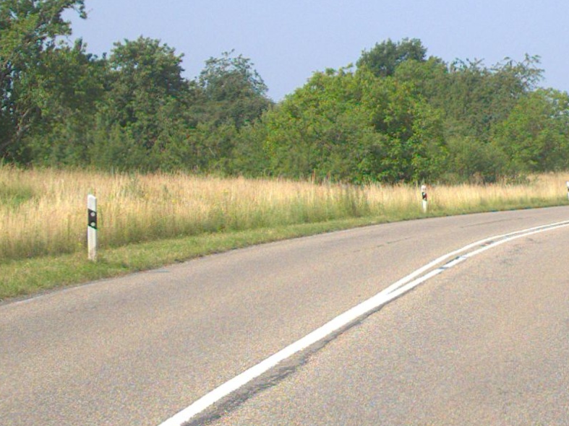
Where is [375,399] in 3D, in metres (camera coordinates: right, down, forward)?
(0.63, 1.29, 17.14)

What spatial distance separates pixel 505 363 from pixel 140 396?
13.6ft

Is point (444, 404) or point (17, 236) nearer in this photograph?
point (444, 404)

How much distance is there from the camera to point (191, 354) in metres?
20.7

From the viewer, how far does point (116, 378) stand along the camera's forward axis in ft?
60.0

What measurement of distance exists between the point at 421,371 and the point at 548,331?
4771mm

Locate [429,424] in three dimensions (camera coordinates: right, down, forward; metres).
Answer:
(0.91, 1.32, 15.53)

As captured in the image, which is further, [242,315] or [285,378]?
[242,315]

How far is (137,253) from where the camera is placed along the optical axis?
39.1 m

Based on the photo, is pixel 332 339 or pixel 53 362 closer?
pixel 53 362

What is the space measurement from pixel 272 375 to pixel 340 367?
3.77 feet

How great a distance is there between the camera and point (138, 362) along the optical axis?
64.7ft

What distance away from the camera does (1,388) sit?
17.4 metres

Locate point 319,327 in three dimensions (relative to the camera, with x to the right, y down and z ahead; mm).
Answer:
(335, 1100, 23939)

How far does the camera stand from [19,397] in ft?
55.0

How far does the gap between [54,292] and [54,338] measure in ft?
24.0

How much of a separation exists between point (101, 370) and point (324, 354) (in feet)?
8.73

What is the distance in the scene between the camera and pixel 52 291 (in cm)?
2950

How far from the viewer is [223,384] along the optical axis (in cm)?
1783

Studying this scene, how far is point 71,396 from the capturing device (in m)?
17.0

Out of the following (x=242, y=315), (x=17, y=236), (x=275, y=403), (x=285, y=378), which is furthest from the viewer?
(x=17, y=236)

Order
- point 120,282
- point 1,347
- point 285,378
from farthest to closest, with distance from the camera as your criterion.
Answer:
point 120,282 > point 1,347 > point 285,378

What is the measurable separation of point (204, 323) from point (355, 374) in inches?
222
